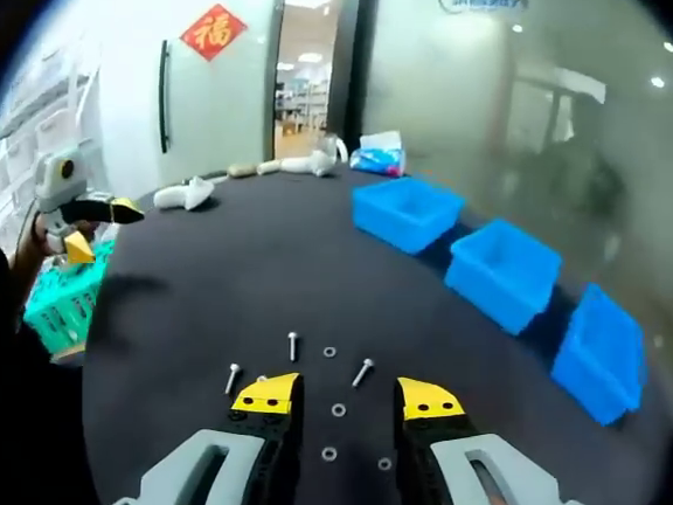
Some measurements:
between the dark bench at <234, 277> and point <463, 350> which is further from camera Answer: The dark bench at <234, 277>.
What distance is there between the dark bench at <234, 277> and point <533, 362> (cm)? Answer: Somewhere around 33.1 centimetres.
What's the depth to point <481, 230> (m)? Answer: It's roughly 0.279 metres from the lens.
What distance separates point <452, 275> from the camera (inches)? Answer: About 10.0 inches.
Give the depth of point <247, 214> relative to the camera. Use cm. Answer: It's about 38.2 centimetres away.
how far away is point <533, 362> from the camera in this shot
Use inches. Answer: About 6.7 inches.
